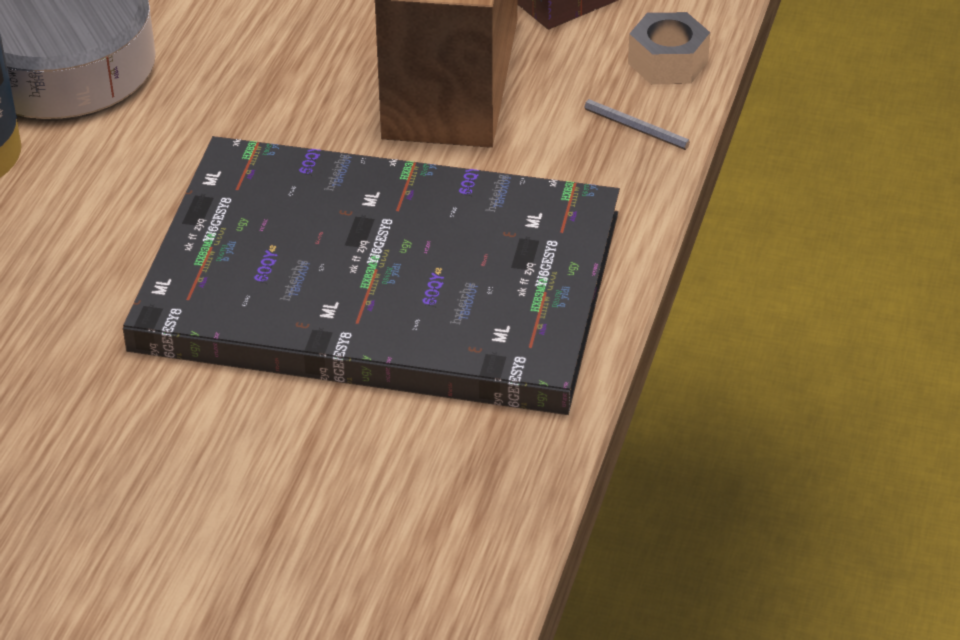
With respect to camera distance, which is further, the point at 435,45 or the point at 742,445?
the point at 742,445

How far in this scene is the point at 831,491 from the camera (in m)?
1.907

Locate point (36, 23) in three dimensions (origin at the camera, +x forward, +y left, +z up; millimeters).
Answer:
(970, 197, 132)

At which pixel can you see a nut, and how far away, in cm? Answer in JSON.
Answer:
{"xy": [668, 48], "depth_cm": 98.4}

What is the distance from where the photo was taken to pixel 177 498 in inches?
31.91

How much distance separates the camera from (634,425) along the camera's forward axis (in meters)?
1.966

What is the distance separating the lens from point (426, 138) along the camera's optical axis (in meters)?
0.960

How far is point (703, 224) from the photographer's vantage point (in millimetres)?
2167

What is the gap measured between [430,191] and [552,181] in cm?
5.2

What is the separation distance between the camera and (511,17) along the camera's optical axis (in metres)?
0.997

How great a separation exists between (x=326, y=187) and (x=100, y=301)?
106 mm

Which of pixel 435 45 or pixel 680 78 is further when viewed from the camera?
pixel 680 78

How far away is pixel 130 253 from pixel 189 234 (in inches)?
1.18

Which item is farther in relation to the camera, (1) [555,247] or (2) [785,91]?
(2) [785,91]

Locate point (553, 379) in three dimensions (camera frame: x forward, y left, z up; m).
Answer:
(0.836, -0.028, -0.023)

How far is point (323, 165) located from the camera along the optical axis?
3.052ft

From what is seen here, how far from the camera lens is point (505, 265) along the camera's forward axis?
0.883m

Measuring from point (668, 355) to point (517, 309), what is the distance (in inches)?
46.41

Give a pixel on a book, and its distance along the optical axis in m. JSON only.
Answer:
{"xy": [379, 274], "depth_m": 0.880}
